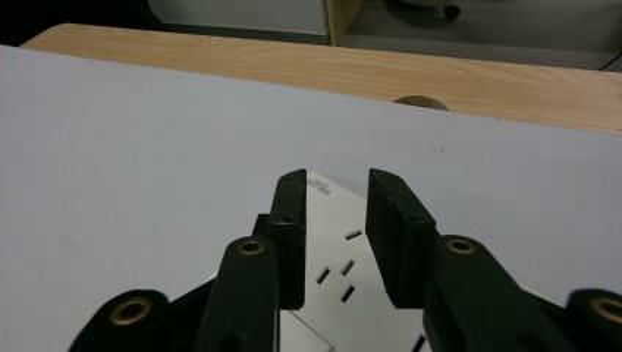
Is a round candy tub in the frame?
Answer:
no
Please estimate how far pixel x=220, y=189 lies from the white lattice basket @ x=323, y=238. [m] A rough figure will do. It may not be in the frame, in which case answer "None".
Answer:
None
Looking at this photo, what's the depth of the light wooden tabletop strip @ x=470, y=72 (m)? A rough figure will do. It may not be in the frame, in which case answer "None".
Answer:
0.27
